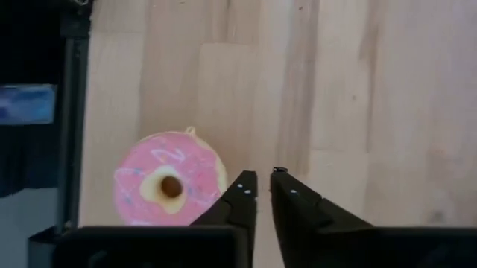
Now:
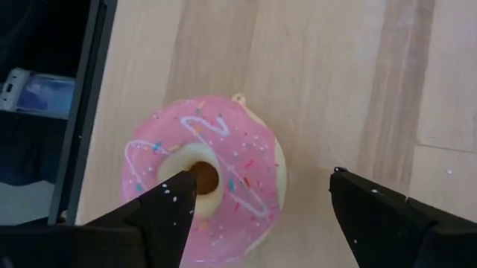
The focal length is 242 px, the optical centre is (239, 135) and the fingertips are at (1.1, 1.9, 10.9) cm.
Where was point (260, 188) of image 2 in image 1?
[208, 191]
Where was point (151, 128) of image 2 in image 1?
[132, 159]
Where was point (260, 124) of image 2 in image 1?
[205, 149]
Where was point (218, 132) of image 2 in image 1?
[178, 159]
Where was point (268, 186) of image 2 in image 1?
[213, 188]
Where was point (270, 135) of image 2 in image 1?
[213, 155]
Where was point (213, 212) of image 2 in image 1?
[180, 209]
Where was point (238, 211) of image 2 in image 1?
[197, 207]
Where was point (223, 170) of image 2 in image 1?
[184, 182]
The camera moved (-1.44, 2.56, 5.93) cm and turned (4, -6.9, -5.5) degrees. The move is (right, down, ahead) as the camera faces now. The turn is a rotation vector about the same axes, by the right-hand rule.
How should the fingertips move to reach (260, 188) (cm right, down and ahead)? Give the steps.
Match in image 1: (208, 191)
Lens distortion: small
With the camera's turn undone = (208, 191) rotated by (-4, 6.9, 5.5) degrees = (231, 207)
Parallax in x = 231 - 260 = -29 px
Pixels from centre = 231 - 239 = -8 px
Depth = (focal length * move right - pixels from centre * move ahead) / parallax = (242 * (-1.44) - (-8) * 5.93) / (-29) = (-348.48 - (-47.44)) / (-29) = -301.04 / (-29) = 10.4 cm
Right of the camera = (x - centre x) * depth / focal length = (260 - 239) * 10.4 / 242 = 0.9 cm
Down from the camera = (y - centre y) * depth / focal length = (188 - 135) * 10.4 / 242 = 2.3 cm
Offset = (right, down, depth) - fingertips = (0.9, 2.3, 10.4) - (1.1, 1.9, 10.9) = (-0.2, 0.4, -0.5) cm
Between the fingers? yes
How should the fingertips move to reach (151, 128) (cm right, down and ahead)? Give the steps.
Match in image 1: (132, 159)
Lens distortion: small
With the camera's turn undone = (132, 159) rotated by (-4, 6.9, 5.5) degrees = (162, 166)
Parallax in y = 166 - 128 = 38 px
Pixels from centre = 166 - 135 = 31 px
Depth = (focal length * move down - pixels from centre * move ahead) / parallax = (242 * 2.56 - 31 * 5.93) / 38 = (619.52 - 183.83) / 38 = 435.69 / 38 = 11.5 cm
Right of the camera = (x - centre x) * depth / focal length = (151 - 239) * 11.5 / 242 = -4.2 cm
Down from the camera = (y - centre y) * depth / focal length = (128 - 135) * 11.5 / 242 = -0.3 cm
Offset = (right, down, depth) - fingertips = (-4.2, -0.3, 11.5) - (1.1, 1.9, 10.9) = (-5.3, -2.2, 0.6) cm
Between the fingers? no
